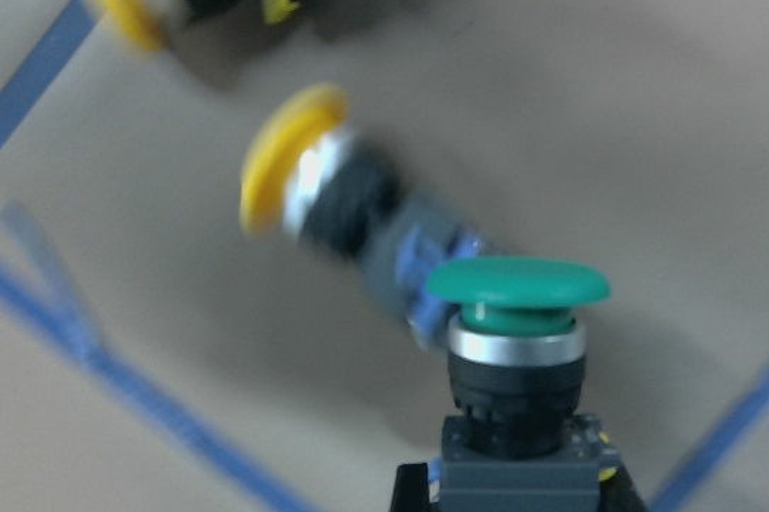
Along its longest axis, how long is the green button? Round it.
About 0.03 metres.
